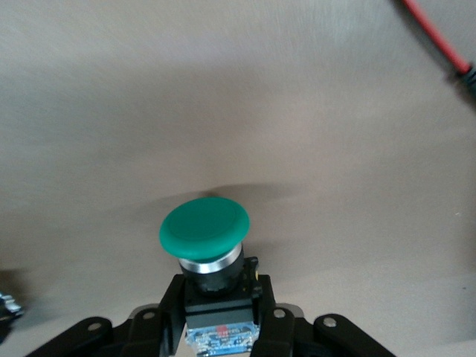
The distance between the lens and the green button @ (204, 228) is 12 centimeters.
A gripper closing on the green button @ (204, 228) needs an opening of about 4 centimeters.
